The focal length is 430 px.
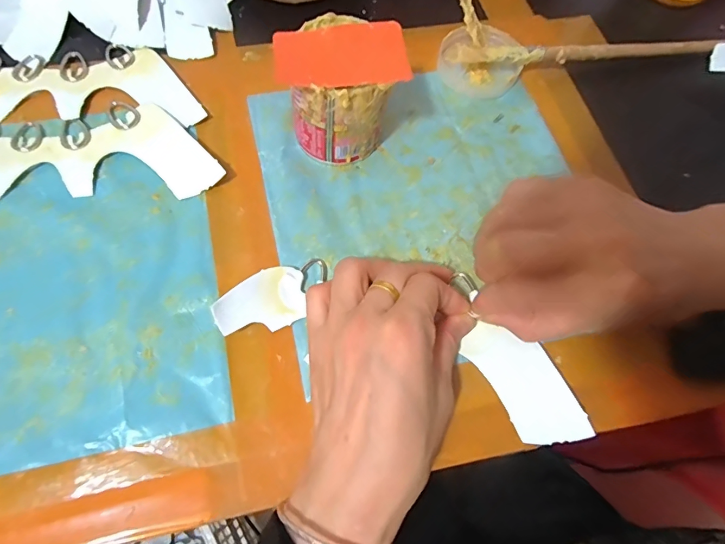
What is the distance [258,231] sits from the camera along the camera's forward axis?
0.961ft

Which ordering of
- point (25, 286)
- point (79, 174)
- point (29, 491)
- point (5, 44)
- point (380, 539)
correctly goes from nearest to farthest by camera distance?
1. point (380, 539)
2. point (29, 491)
3. point (25, 286)
4. point (79, 174)
5. point (5, 44)

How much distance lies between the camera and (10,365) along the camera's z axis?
9.50 inches

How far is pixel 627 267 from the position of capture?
0.681ft

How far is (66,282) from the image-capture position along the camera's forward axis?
26.3 centimetres

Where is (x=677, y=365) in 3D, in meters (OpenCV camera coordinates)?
(0.188, 0.056, 0.276)

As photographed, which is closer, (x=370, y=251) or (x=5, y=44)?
(x=370, y=251)

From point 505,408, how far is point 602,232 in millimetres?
113

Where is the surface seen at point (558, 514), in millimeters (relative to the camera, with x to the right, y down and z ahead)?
(184, 229, 426)

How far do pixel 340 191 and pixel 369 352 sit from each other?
0.141 m

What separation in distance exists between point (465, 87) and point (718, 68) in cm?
19.5

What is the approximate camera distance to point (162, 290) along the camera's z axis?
0.880ft

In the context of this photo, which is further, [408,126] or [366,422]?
[408,126]

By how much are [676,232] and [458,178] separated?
0.441 feet

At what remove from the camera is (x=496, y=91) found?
356mm

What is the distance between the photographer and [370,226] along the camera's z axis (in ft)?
0.995

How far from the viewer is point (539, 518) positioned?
42.1cm

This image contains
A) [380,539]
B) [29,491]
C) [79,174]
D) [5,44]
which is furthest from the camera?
[5,44]

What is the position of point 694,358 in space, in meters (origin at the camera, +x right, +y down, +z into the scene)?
(0.198, 0.052, 0.276)

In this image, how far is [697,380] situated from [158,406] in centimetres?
31.6

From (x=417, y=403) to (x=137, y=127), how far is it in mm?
277

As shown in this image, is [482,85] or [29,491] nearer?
[29,491]

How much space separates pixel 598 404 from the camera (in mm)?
271
